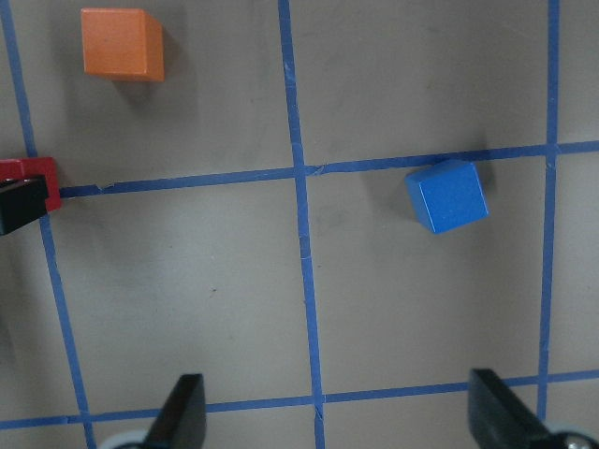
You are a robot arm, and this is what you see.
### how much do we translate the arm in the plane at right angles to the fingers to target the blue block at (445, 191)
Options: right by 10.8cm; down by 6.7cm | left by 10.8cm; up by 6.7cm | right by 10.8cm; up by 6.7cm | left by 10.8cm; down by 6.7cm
right by 10.8cm; up by 6.7cm

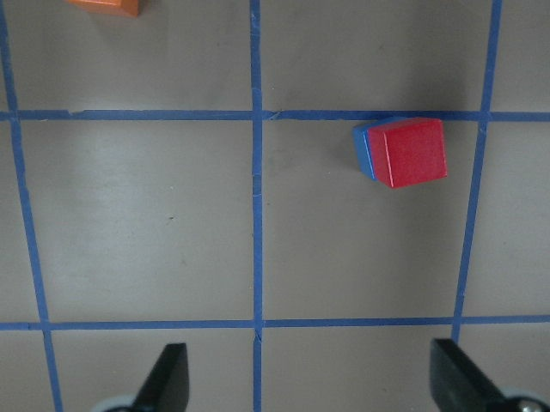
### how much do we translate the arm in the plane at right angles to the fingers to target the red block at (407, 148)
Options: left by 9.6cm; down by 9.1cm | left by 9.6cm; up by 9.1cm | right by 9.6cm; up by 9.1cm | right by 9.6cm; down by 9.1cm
right by 9.6cm; up by 9.1cm

